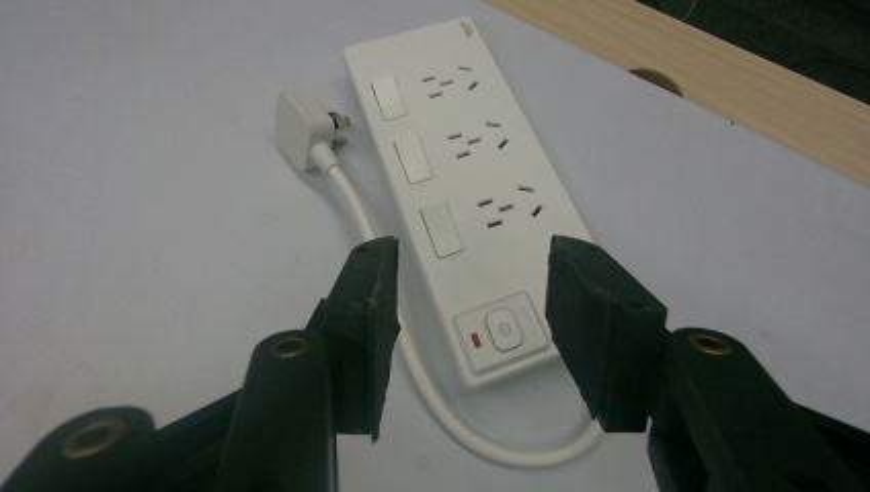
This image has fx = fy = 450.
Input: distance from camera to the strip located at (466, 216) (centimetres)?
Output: About 22.7 centimetres
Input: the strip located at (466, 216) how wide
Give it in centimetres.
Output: About 8.4 centimetres
